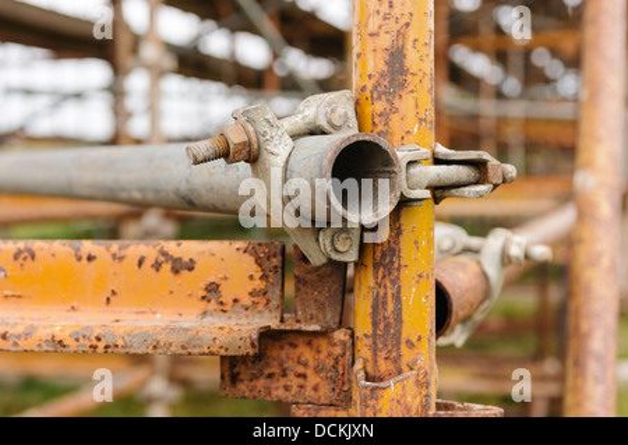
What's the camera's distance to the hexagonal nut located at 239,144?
60.2 cm.

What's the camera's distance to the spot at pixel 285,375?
68.7 cm.

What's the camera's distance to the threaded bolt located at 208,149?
60.2 cm.

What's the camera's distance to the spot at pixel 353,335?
67.0 cm.

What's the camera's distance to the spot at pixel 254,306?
69.5 cm.

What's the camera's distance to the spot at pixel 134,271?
71.7 cm.

